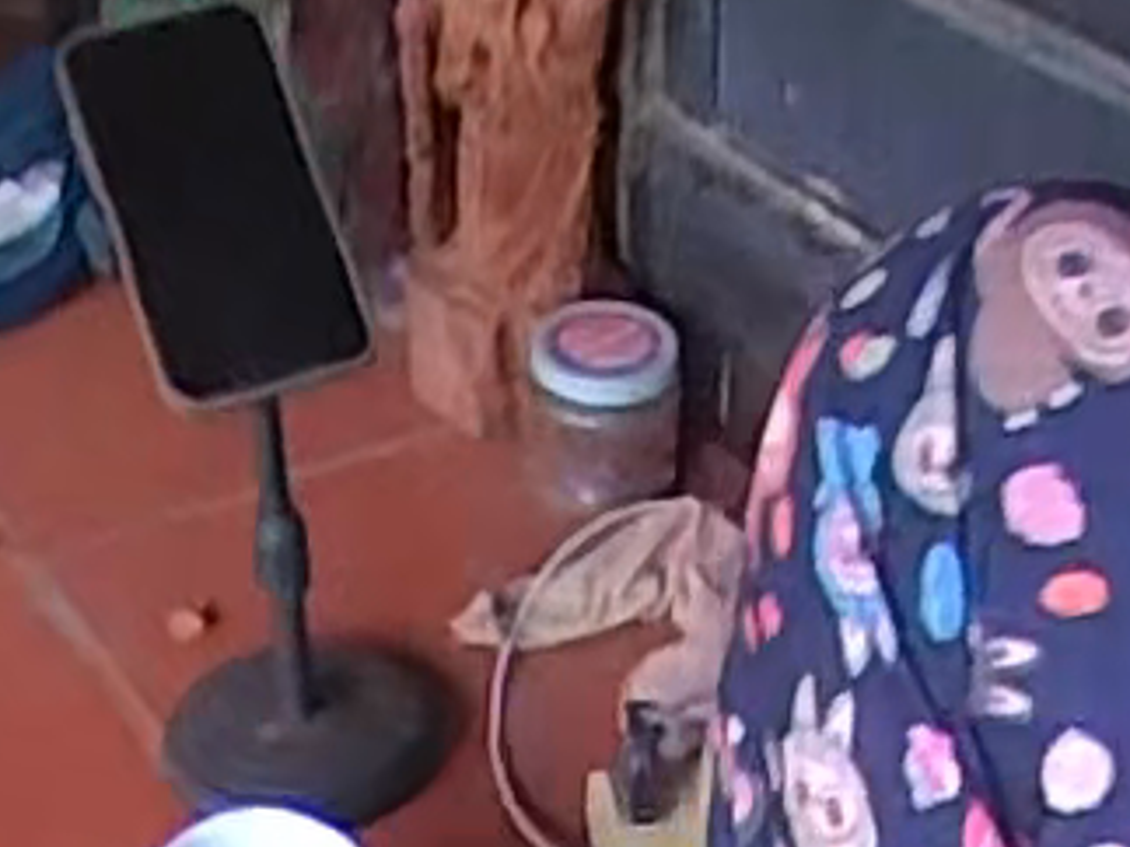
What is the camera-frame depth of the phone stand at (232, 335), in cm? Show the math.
Edges: (206, 4), (335, 826)
Physical size parallel to the image plane ≈ 32.9 cm
Size in the image = √((335 − 206)² + (826 − 4)²) = 832 px
Focal length ≈ 2200 px
Distance = focal length × physical size ÷ size in the image = 2200 × 32.9 ÷ 832 = 87.0 cm
